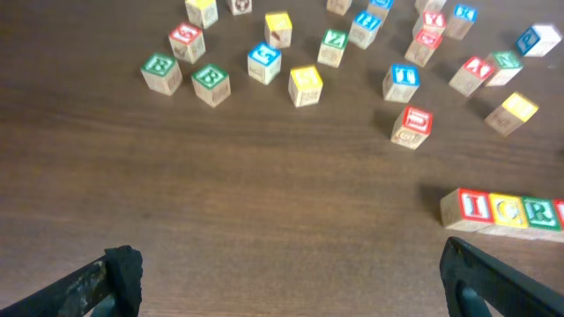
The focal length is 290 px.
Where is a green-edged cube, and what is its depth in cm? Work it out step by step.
Location: (210, 78)
Opposite edges: (200, 69), (223, 99)
Size in pixels = √((223 - 200)² + (99 - 69)²) = 38 px
True size ≈ 4.1 cm
Depth = focal length · true size / size in pixels = 290 · 4.1 / 38 = 31.3 cm
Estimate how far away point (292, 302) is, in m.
0.241
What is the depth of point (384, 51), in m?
0.401
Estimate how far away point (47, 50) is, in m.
0.361
